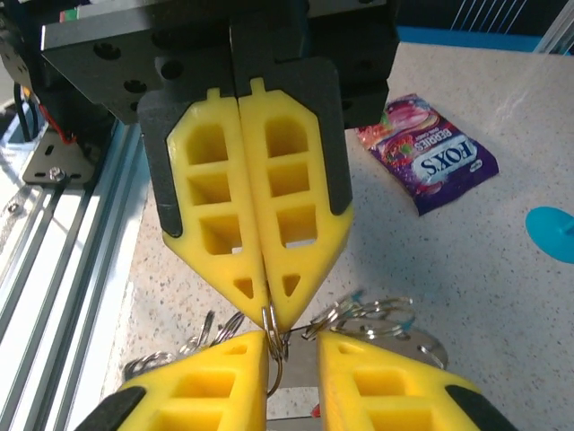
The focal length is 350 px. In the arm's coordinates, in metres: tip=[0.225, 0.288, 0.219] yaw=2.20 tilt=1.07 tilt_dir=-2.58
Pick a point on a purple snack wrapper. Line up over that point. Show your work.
Purple snack wrapper: pixel (435, 161)
Spot straight below the gripper: (293, 349)
Gap right in the image ≈ 0.188 m
Gap up in the image ≈ 0.254 m
Image right, in the arm's axes = (cos(yaw), sin(yaw)) = (cos(2.20), sin(2.20)) = (-0.589, 0.808)
Image up, in the arm's axes = (-sin(yaw), cos(yaw)) = (-0.808, -0.589)
Move = gap right · image right + gap up · image up = 0.188 · (-0.589, 0.808) + 0.254 · (-0.808, -0.589) = (-0.316, 0.002) m
Target = tip + move = (0.225, 0.288) + (-0.316, 0.002) = (-0.091, 0.290) m
Length of the move = √((-0.316)² + 0.002²) = 0.316 m
Lined up before moving (within 0.02 m)? 0.316 ≥ 0.02, so no
